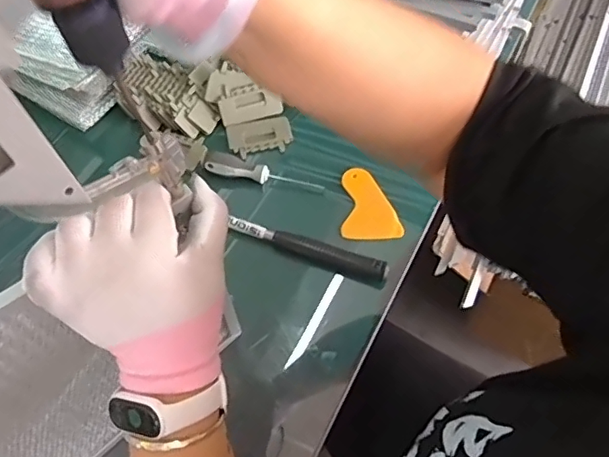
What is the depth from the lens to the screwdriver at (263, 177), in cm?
66.4
